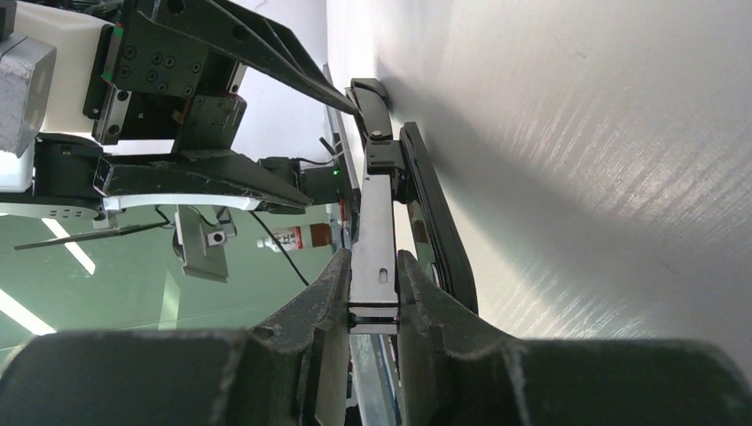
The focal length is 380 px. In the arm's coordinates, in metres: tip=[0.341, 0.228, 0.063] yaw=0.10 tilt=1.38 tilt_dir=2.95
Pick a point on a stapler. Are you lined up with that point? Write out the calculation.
Stapler: pixel (373, 213)
Spot straight below the gripper: (434, 249)
Offset right in the image: about -0.020 m
Offset up in the image: about 0.007 m
Image right, in the arm's axes = (cos(yaw), sin(yaw)) = (cos(0.10), sin(0.10)) = (0.995, 0.100)
Image up, in the arm's axes = (-sin(yaw), cos(yaw)) = (-0.100, 0.995)
Move = offset right * image right + offset up * image up = -0.020 * (0.995, 0.100) + 0.007 * (-0.100, 0.995) = (-0.021, 0.005) m
New position = tip + move = (0.341, 0.228) + (-0.021, 0.005) = (0.320, 0.233) m
Length of the move = sqrt((-0.021)^2 + 0.005^2) = 0.022 m
Lined up (within 0.02 m)? 0.022 >= 0.02, so no
